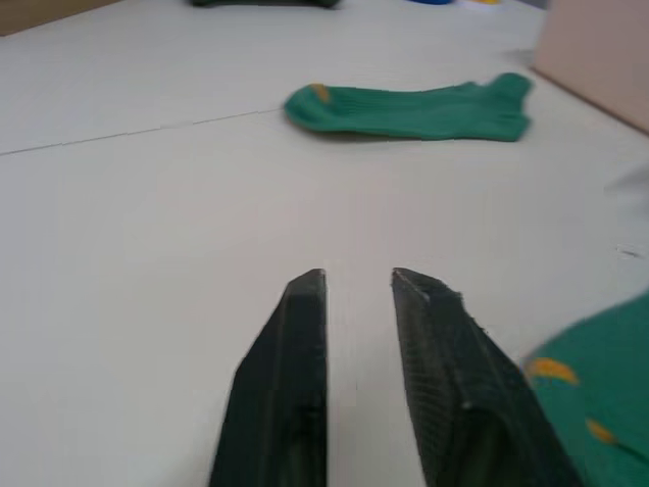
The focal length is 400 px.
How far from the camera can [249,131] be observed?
0.282 m

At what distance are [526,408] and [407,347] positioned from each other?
2.7 centimetres

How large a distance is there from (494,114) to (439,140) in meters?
0.065

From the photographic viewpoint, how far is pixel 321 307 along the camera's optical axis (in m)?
0.074

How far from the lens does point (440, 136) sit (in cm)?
30.0

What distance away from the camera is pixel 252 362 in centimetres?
6.6

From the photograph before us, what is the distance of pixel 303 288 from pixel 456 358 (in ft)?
0.101

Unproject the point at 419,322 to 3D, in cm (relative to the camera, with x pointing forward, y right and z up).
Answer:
(7.4, 1.7, -1.4)

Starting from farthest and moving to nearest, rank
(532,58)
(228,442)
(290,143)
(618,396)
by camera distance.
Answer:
(532,58)
(290,143)
(618,396)
(228,442)

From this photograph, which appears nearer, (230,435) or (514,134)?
(230,435)

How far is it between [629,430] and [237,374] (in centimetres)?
15.0

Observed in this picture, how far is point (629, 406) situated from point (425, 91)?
28.4 cm

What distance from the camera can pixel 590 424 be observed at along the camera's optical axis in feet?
0.466

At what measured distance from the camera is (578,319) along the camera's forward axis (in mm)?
185

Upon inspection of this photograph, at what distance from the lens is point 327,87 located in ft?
0.996

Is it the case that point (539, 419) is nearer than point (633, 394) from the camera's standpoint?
Yes

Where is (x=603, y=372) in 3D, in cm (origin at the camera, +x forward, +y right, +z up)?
(15.7, 10.8, -5.0)

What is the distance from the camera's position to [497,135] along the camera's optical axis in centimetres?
30.9

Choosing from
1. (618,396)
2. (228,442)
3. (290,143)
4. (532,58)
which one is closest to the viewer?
(228,442)

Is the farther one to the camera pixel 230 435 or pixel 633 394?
pixel 633 394

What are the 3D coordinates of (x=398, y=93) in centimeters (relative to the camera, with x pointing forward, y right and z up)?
(34.3, 6.3, 12.7)

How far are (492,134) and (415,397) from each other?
281 millimetres

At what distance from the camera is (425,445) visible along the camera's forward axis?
72mm
